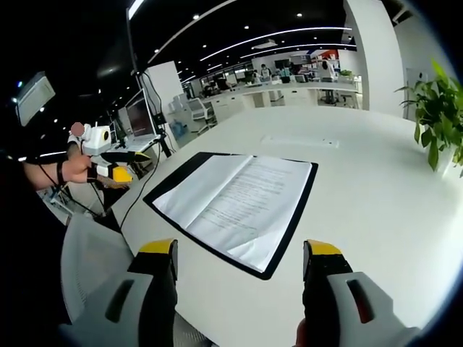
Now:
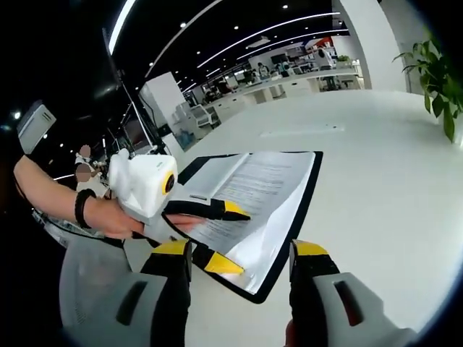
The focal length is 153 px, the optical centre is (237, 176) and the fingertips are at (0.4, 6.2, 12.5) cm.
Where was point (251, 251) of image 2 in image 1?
[257, 241]
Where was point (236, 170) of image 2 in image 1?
[241, 170]
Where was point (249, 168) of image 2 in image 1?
[253, 169]
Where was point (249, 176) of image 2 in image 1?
[254, 176]
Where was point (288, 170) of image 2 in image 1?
[288, 175]
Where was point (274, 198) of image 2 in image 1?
[277, 197]
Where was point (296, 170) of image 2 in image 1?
[296, 176]
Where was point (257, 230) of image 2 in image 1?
[264, 222]
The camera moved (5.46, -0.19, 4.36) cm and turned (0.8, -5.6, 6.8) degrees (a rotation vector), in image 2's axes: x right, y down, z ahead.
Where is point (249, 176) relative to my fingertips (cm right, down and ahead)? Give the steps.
Match in image 1: (254, 176)
Lens distortion: small
Corrected for the turn = (254, 176) rotated by (-0.8, 5.6, -6.8) degrees = (269, 175)
Shift in x = 269 - 249 = 20 px
Pixels from centre = 269 - 237 = 32 px
Depth = (focal length * move right - pixels from centre * move ahead) / shift = (153 * 5.46 - 32 * 4.36) / 20 = (835.38 - 139.52) / 20 = 695.86 / 20 = 34.8 cm
Right of the camera ~ 2.6 cm
Down from the camera ~ -0.2 cm
From the fingertips = (right, down, depth) - fingertips = (2.6, -0.2, 34.8) - (0.4, 6.2, 12.5) = (2.2, -6.4, 22.3) cm
If I closed now, would that point be between the fingertips? no
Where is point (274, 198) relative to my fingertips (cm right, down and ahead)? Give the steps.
Match in image 1: (277, 197)
Lens distortion: small
Corrected for the turn = (277, 197) rotated by (-0.8, 5.6, -6.8) degrees = (296, 194)
Shift in x = 296 - 274 = 22 px
Pixels from centre = 296 - 237 = 59 px
Depth = (focal length * move right - pixels from centre * move ahead) / shift = (153 * 5.46 - 59 * 4.36) / 22 = (835.38 - 257.24) / 22 = 578.14 / 22 = 26.3 cm
Right of the camera = (x - centre x) * depth / focal length = (274 - 237) * 26.3 / 153 = 6.4 cm
Down from the camera = (y - centre y) * depth / focal length = (198 - 176) * 26.3 / 153 = 3.8 cm
From the fingertips = (right, down, depth) - fingertips = (6.4, 3.8, 26.3) - (0.4, 6.2, 12.5) = (6.0, -2.4, 13.8) cm
If I closed now, would that point be between the fingertips? no
